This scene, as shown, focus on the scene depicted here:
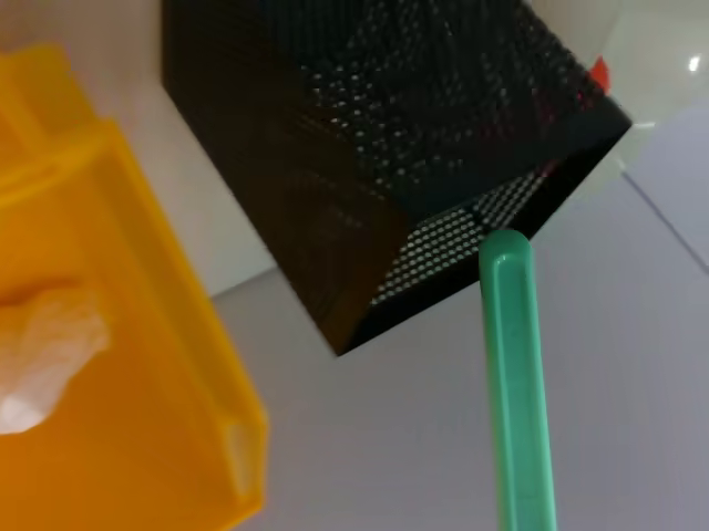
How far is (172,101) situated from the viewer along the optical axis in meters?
0.22

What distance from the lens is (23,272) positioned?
265 mm

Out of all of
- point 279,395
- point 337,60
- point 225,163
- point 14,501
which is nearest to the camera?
point 337,60

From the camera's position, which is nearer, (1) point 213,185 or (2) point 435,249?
(2) point 435,249

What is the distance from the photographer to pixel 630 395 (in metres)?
0.42

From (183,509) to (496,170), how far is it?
22.8 cm

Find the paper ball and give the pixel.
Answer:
[45,354]

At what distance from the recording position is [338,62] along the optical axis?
15.2 cm

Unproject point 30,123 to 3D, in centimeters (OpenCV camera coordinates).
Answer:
(-6.7, -2.9, 13.7)

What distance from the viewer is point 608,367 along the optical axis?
16.76 inches

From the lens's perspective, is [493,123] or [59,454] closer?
[493,123]

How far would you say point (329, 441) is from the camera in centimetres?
37.7

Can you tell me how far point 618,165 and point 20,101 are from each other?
0.38 m

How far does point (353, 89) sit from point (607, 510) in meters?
0.33

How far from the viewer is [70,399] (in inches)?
12.29

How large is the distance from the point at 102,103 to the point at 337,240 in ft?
0.34

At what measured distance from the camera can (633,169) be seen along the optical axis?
1.648 ft

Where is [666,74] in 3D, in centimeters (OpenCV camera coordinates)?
(17.6, -11.2, 39.2)
